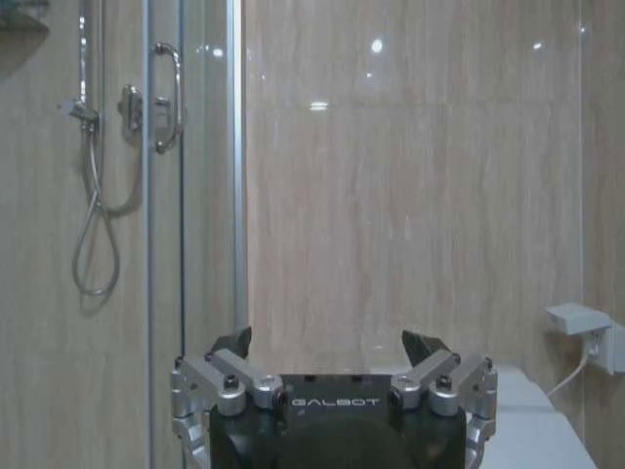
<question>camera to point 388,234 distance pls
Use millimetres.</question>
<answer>1040 millimetres</answer>
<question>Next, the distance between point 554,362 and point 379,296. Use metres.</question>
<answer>0.578 metres</answer>
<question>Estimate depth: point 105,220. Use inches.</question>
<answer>42.8 inches</answer>
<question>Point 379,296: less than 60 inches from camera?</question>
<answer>yes</answer>
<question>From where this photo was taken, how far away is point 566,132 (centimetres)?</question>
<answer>101.3 centimetres</answer>
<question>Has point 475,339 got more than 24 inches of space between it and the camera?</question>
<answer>yes</answer>
